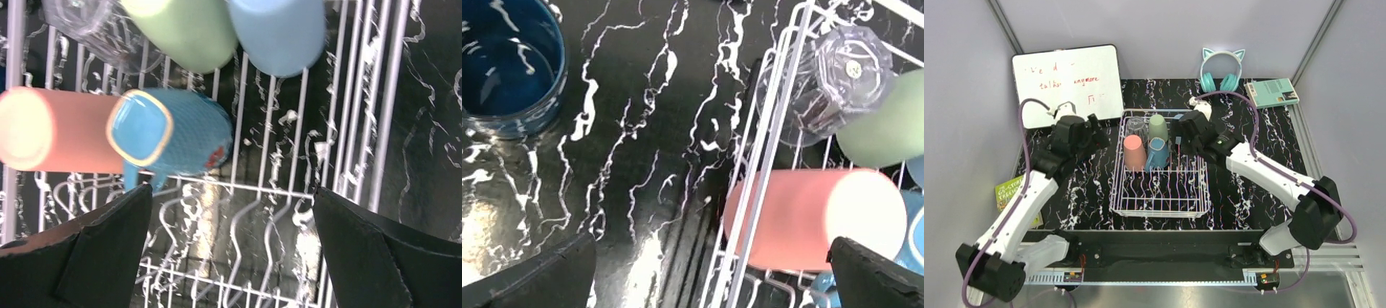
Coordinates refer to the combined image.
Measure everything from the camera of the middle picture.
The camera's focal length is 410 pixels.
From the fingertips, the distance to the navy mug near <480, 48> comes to 25.7 centimeters.
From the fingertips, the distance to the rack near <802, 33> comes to 18.4 centimeters.
